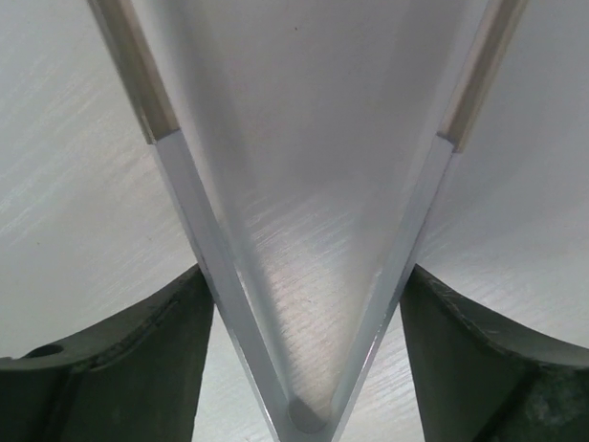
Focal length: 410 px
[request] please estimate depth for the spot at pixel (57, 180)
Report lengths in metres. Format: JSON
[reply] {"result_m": 0.151}
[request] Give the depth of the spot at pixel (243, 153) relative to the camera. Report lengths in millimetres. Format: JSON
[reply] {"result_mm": 140}
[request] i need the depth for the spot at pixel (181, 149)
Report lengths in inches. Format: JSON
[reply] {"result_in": 5.6}
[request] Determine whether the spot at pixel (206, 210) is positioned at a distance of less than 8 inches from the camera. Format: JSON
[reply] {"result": true}
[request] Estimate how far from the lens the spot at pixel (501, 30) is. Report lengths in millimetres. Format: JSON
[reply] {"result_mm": 118}
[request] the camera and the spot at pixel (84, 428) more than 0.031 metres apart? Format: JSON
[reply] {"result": true}
